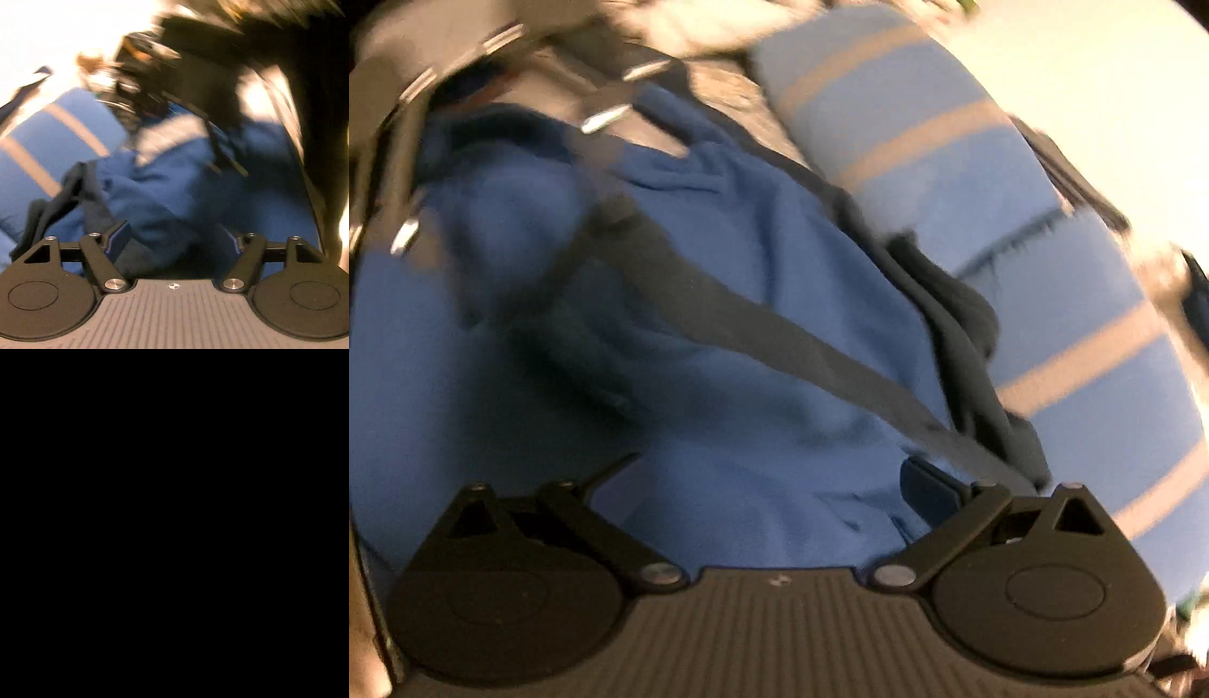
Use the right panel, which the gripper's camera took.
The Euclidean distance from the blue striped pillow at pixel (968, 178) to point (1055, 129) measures 0.46 metres.
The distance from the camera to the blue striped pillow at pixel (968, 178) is 0.49 metres.
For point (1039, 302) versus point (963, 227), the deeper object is point (963, 227).
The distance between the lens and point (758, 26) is 0.55 metres.
